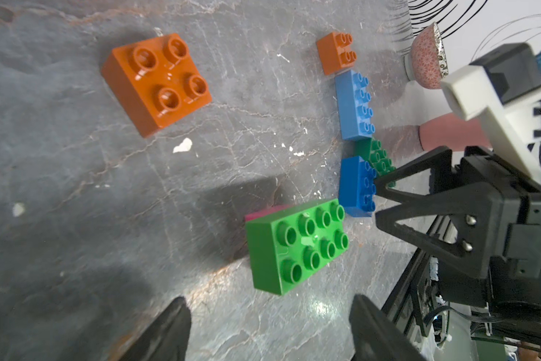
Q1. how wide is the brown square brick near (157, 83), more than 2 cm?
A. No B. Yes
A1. B. Yes

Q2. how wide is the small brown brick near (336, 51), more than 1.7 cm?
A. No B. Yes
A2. B. Yes

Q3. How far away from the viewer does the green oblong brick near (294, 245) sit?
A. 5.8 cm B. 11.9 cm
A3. B. 11.9 cm

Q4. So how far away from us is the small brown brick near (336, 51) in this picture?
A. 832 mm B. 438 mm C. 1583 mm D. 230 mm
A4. D. 230 mm

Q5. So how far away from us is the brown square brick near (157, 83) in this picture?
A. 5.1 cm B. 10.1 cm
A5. B. 10.1 cm

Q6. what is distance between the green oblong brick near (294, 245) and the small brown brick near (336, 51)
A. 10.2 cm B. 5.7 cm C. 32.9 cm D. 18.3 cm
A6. D. 18.3 cm

